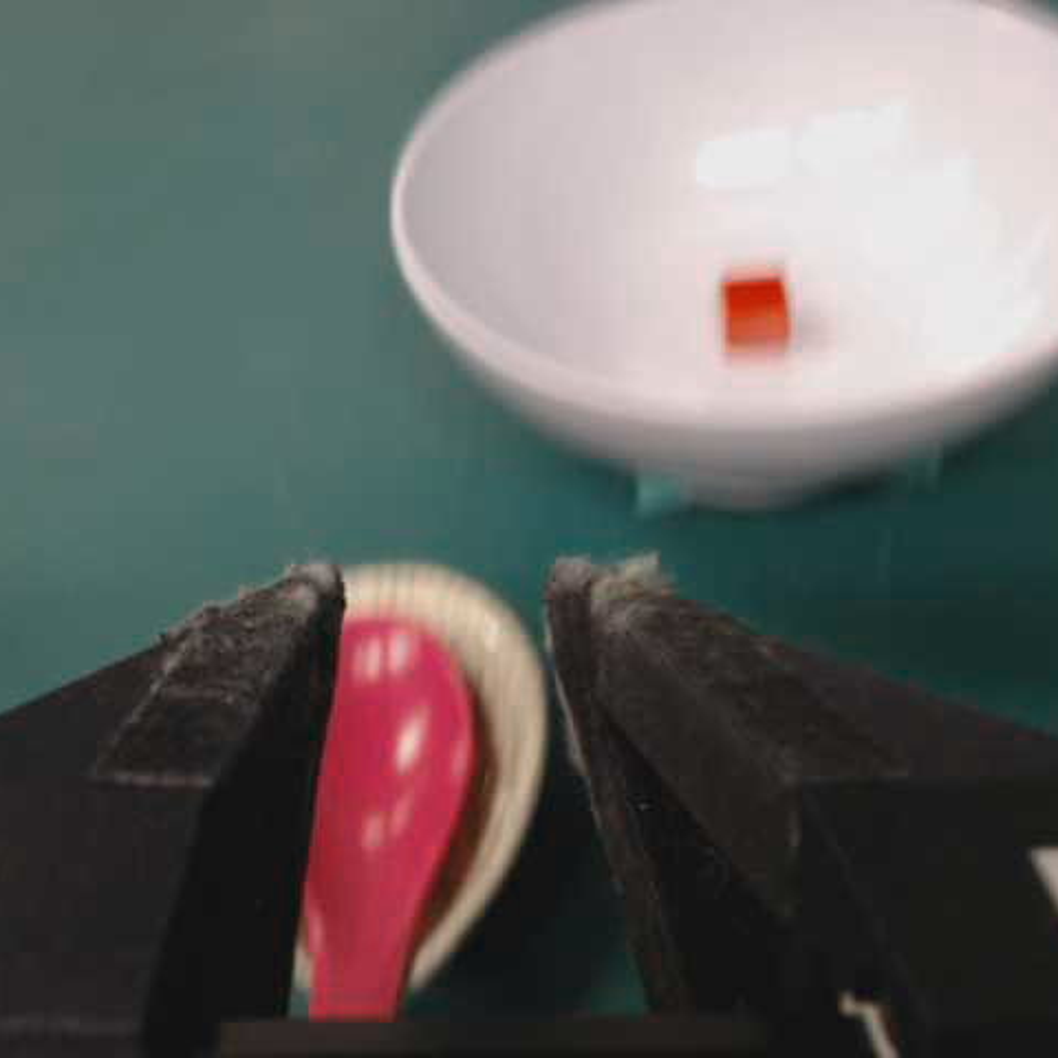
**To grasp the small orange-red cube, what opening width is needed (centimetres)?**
About 1.3 cm

